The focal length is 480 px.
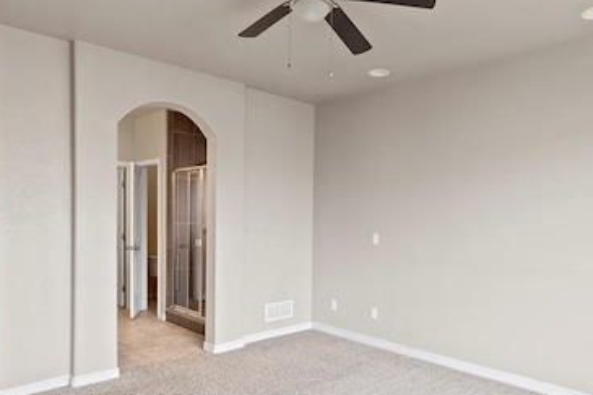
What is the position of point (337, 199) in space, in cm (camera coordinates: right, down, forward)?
(50, 3, 559)

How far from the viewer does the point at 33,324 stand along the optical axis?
3.87 metres

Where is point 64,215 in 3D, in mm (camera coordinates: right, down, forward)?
(-1838, 161, 4041)

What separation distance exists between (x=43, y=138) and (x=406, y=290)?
347 cm

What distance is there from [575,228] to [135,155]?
597 cm

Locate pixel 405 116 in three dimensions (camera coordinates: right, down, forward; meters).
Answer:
(1.13, -0.82, 4.84)

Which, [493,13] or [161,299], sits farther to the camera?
[161,299]

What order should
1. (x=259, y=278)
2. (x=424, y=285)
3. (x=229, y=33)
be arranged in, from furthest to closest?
(x=259, y=278) → (x=424, y=285) → (x=229, y=33)

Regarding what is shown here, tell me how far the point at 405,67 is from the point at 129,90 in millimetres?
2432

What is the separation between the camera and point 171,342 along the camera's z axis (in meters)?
5.27

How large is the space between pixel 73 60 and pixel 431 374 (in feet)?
13.1

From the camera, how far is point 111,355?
13.7 ft

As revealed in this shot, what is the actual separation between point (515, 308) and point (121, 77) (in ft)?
12.8

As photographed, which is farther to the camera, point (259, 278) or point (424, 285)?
point (259, 278)

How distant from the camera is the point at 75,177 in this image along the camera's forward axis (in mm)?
4061

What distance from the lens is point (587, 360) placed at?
3.33 meters

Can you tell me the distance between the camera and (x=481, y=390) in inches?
144

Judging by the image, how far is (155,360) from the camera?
183 inches

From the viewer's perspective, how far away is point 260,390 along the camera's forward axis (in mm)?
3783

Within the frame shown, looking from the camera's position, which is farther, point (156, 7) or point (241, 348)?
point (241, 348)

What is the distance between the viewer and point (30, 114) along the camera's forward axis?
392 centimetres

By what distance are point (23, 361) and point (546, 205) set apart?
428cm

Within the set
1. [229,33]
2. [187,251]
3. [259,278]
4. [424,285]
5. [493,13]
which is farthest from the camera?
[187,251]
